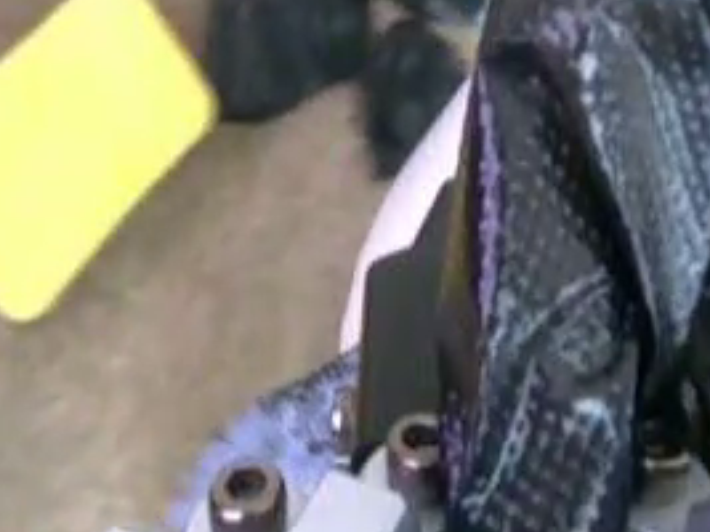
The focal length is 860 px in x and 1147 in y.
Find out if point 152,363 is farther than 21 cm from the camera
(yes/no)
yes
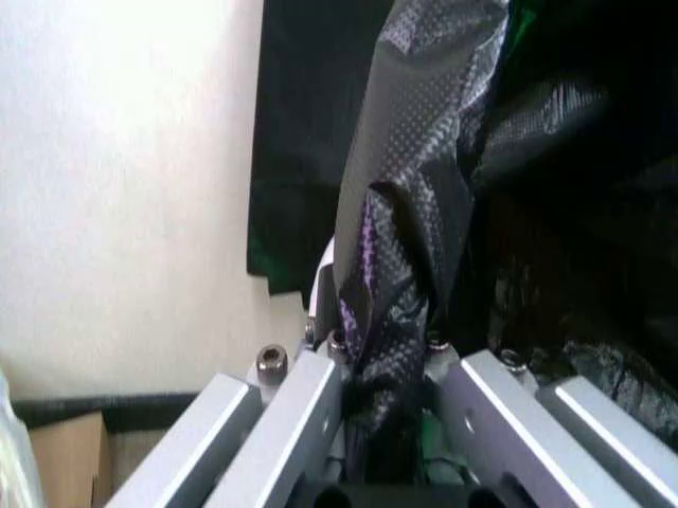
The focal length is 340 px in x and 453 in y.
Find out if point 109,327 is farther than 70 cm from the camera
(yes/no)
no
